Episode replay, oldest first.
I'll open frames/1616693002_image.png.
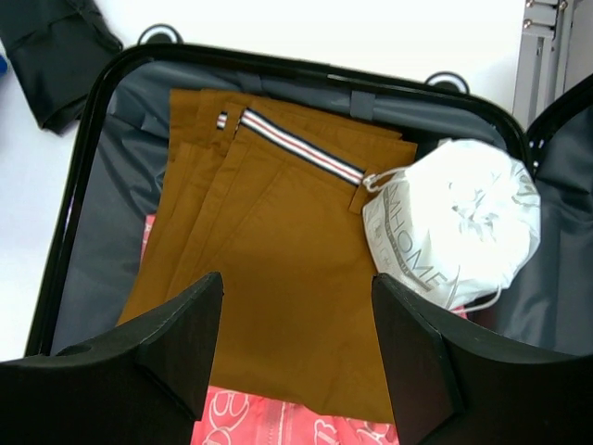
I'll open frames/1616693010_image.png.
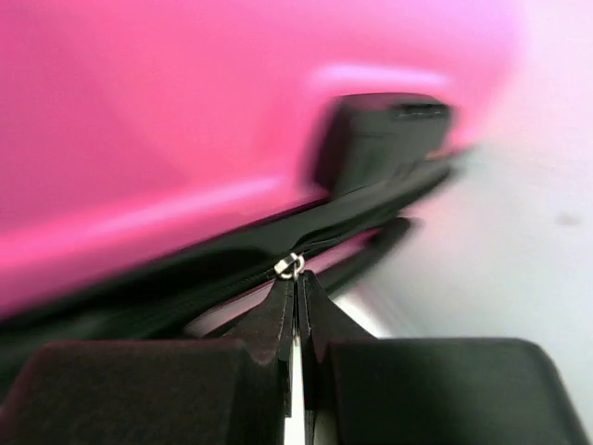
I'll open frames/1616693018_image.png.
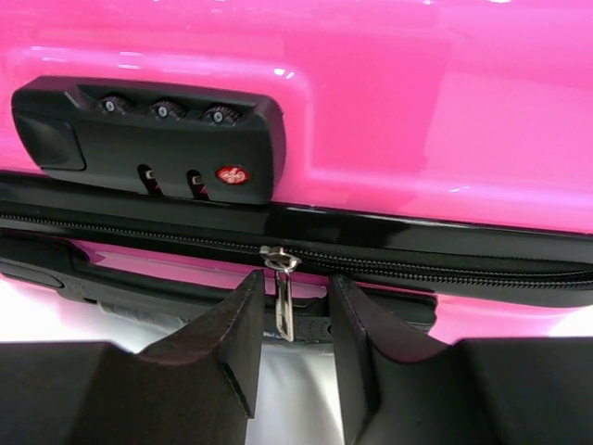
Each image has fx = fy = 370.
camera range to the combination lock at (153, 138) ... 11 cm
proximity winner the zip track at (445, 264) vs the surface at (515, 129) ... the surface at (515, 129)
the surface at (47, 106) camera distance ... 11 cm
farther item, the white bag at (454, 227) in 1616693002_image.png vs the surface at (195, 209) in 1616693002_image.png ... the surface at (195, 209) in 1616693002_image.png
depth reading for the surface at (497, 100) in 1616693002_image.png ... 45 cm
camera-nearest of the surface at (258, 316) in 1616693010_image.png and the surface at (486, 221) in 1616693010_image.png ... the surface at (258, 316) in 1616693010_image.png
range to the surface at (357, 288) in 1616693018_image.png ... 12 cm
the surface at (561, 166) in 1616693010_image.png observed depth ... 26 cm
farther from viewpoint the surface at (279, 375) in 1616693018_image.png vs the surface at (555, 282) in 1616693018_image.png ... the surface at (279, 375) in 1616693018_image.png
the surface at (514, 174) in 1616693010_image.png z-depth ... 28 cm
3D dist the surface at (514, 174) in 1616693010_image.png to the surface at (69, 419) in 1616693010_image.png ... 32 cm
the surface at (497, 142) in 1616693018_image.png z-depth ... 10 cm
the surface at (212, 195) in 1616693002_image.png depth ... 36 cm
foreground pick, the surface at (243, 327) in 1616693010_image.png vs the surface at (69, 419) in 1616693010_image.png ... the surface at (69, 419) in 1616693010_image.png
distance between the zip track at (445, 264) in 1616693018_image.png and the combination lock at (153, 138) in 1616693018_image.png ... 11 cm
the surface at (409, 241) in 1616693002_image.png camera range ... 28 cm
